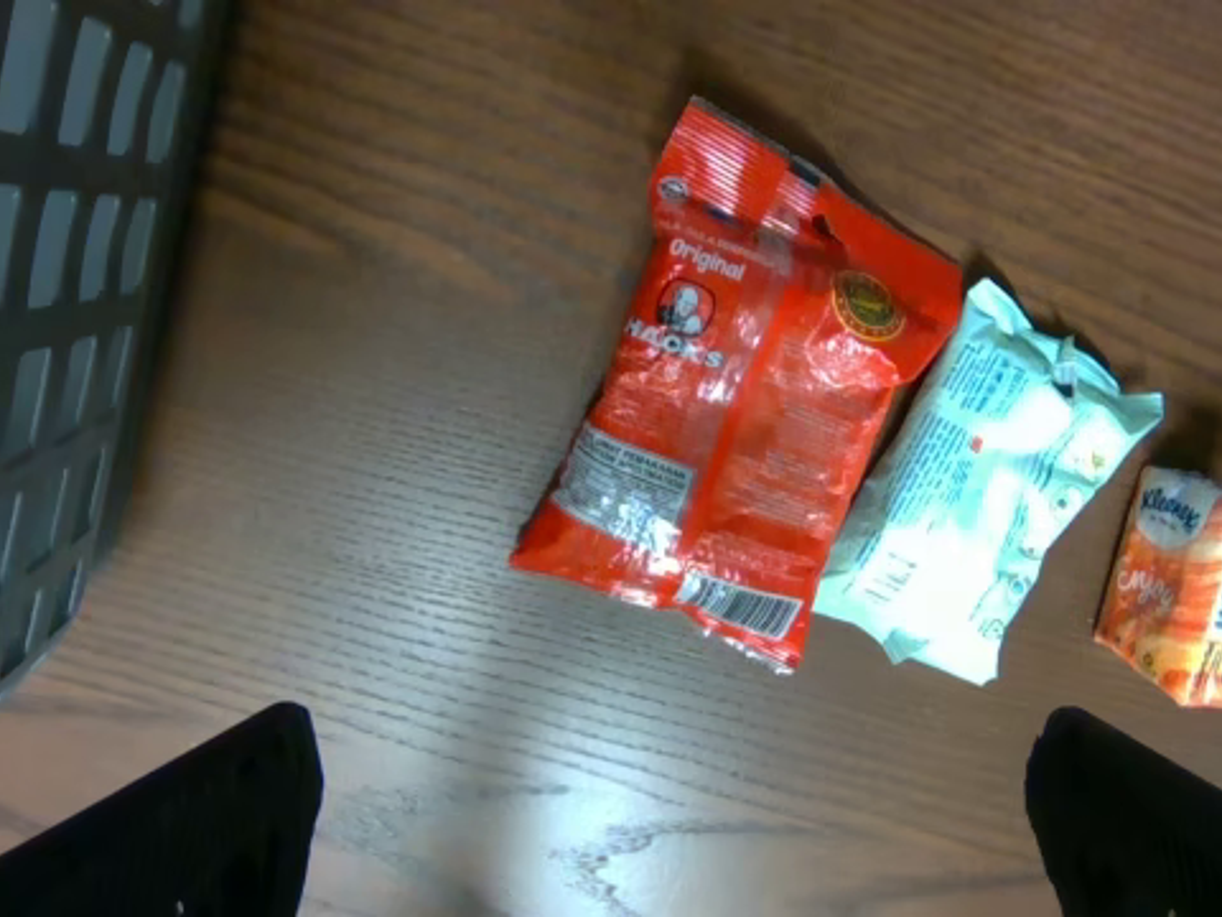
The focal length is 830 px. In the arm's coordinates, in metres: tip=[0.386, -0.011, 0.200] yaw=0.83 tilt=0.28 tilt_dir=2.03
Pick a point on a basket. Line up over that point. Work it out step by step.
Basket: pixel (1, 306)
Spot straight below the gripper: (607, 457)
Error right in the image ≈ -0.126 m
Error up in the image ≈ 0.049 m
Image right, in the arm's axes = (cos(yaw), sin(yaw)) = (cos(0.83), sin(0.83)) = (0.675, 0.738)
Image up, in the arm's axes = (-sin(yaw), cos(yaw)) = (-0.738, 0.675)
Move = error right · image right + error up · image up = -0.126 · (0.675, 0.738) + 0.049 · (-0.738, 0.675) = (-0.121, -0.060) m
Goal = tip + move = (0.386, -0.011) + (-0.121, -0.060) = (0.265, -0.071) m
Length of the move = √((-0.121)² + (-0.060)²) = 0.135 m
Lined up before moving (within 0.02 m)? 0.135 ≥ 0.02, so no
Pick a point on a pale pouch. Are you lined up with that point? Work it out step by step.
Pale pouch: pixel (981, 485)
Spot straight below the gripper: (607, 457)
Error right in the image ≈ 0.128 m
Error up in the image ≈ -0.011 m
Image right, in the arm's axes = (cos(yaw), sin(yaw)) = (cos(0.83), sin(0.83)) = (0.675, 0.738)
Image up, in the arm's axes = (-sin(yaw), cos(yaw)) = (-0.738, 0.675)
Move = error right · image right + error up · image up = 0.128 · (0.675, 0.738) + (-0.011) · (-0.738, 0.675) = (0.095, 0.087) m
Goal = tip + move = (0.386, -0.011) + (0.095, 0.087) = (0.481, 0.076) m
Length of the move = √(0.095² + 0.087²) = 0.129 m
Lined up (within 0.02 m)? 0.129 ≥ 0.02, so no
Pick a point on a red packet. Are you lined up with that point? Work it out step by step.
Red packet: pixel (739, 383)
Spot straight below the gripper: (607, 457)
Error right in the image ≈ 0.041 m
Error up in the image ≈ 0.024 m
Image right, in the arm's axes = (cos(yaw), sin(yaw)) = (cos(0.83), sin(0.83)) = (0.675, 0.738)
Image up, in the arm's axes = (-sin(yaw), cos(yaw)) = (-0.738, 0.675)
Move = error right · image right + error up · image up = 0.041 · (0.675, 0.738) + 0.024 · (-0.738, 0.675) = (0.010, 0.046) m
Goal = tip + move = (0.386, -0.011) + (0.010, 0.046) = (0.396, 0.035) m
Length of the move = √(0.010² + 0.046²) = 0.047 m
Lined up (within 0.02 m)? 0.047 ≥ 0.02, so no
